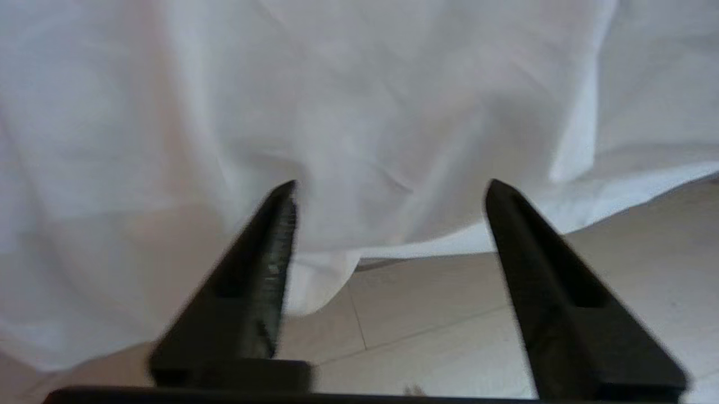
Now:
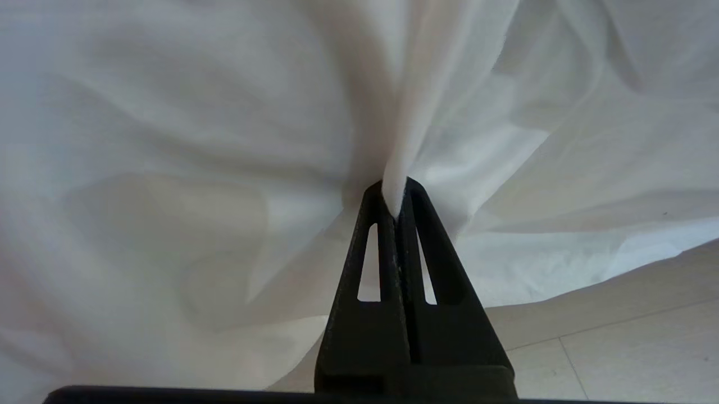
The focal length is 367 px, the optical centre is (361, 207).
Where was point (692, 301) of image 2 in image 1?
[657, 254]
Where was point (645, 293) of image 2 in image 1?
[616, 250]
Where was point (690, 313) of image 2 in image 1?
[655, 265]
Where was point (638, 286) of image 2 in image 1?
[610, 244]
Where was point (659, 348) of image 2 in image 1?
[629, 297]
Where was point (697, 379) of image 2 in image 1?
[662, 321]
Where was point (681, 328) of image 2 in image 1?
[647, 278]
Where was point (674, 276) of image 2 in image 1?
[641, 233]
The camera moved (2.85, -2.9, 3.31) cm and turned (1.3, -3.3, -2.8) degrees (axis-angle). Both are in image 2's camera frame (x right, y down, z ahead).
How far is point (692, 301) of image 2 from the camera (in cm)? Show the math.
In image 1: (657, 254)
Lens distortion: small
Without the rotation = (657, 254) rotated by (-1.3, 3.3, 2.8) degrees = (692, 281)
Parallax in y = 281 - 301 = -20 px
Pixels from centre = 281 - 207 = 74 px
Depth = (focal length × move down - pixels from centre × move ahead) / parallax = (367 × (-2.9) - 74 × 3.31) / (-20) = (-1064.3 - 244.94) / (-20) = -1309.24 / (-20) = 65.5 cm
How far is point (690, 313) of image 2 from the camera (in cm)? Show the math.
In image 1: (655, 265)
Lens distortion: small
Without the rotation = (655, 265) rotated by (-1.3, 3.3, 2.8) degrees = (689, 292)
Parallax in y = 292 - 313 = -21 px
Pixels from centre = 292 - 207 = 85 px
Depth = (focal length × move down - pixels from centre × move ahead) / parallax = (367 × (-2.9) - 85 × 3.31) / (-21) = (-1064.3 - 281.35) / (-21) = -1345.65 / (-21) = 64.1 cm
